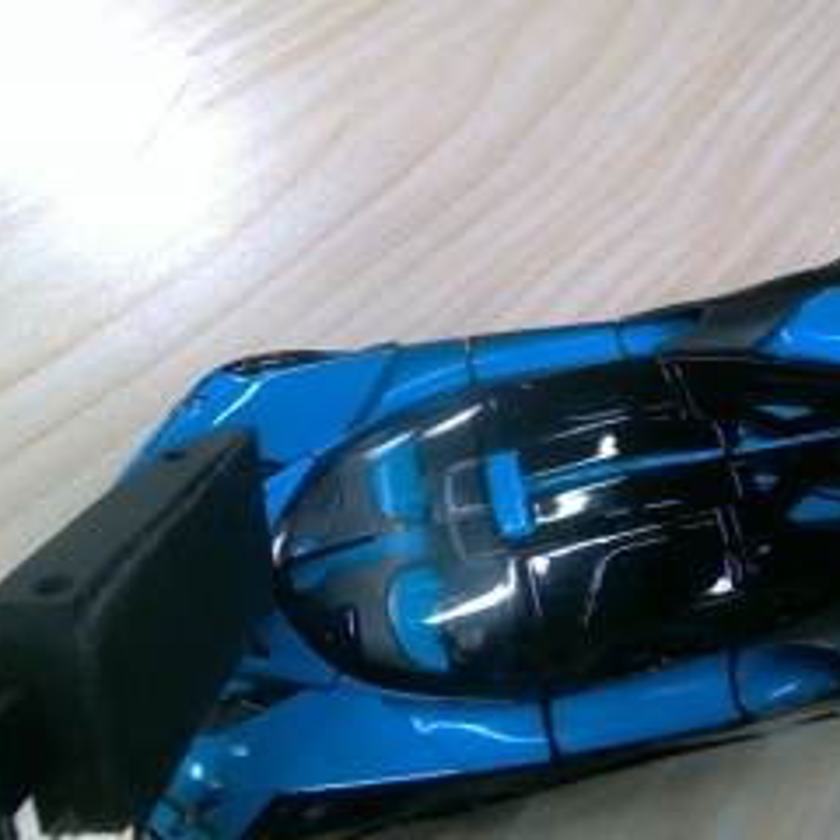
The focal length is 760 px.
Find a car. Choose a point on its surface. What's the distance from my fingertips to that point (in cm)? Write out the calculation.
Where the fingertips would meet: at (572, 470), depth ~ 11.4 cm
Car: at (582, 505), depth ~ 9.4 cm
Ahead = object depth - fingertip depth = 9.4 - 11.4 = -2.0 cm
Right of the fingertips ~ 0.0 cm
Down from the fingertips ~ 0.3 cm
Distance = sqrt(ahead**2 + right**2 + down**2) = sqrt((-2.0)**2 + 0.0**2 + 0.3**2) = 2.0 cm
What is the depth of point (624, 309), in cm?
15.2
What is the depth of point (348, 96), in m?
0.181
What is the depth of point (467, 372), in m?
0.116
